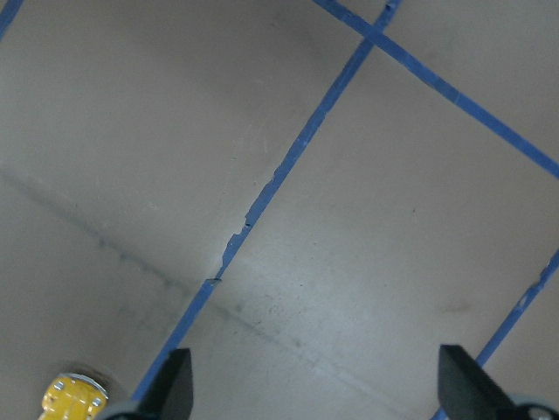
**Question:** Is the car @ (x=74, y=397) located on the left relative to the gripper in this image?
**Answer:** yes

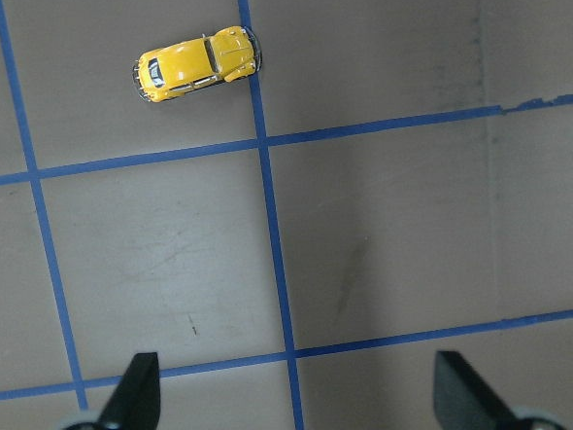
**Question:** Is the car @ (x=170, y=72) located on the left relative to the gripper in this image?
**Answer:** yes

